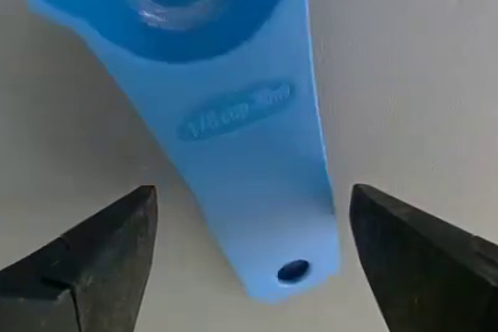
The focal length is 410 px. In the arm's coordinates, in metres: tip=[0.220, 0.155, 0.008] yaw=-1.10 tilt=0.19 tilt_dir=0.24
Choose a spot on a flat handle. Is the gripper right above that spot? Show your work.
Flat handle: pixel (258, 203)
Going straight down, the gripper lands at: (266, 212)
Error right in the image ~ -0.003 m
Error up in the image ~ 0.004 m
Image right, in the arm's axes = (cos(yaw), sin(yaw)) = (cos(-1.10), sin(-1.10)) = (0.454, -0.891)
Image up, in the arm's axes = (-sin(yaw), cos(yaw)) = (0.891, 0.454)
Move = error right * image right + error up * image up = -0.003 * (0.454, -0.891) + 0.004 * (0.891, 0.454) = (0.002, 0.004) m
Target = tip + move = (0.220, 0.155) + (0.002, 0.004) = (0.222, 0.159) m
Length of the move = sqrt(0.002**2 + 0.004**2) = 0.004 m
Lined up (within 0.02 m)? 0.004 < 0.02, so yes
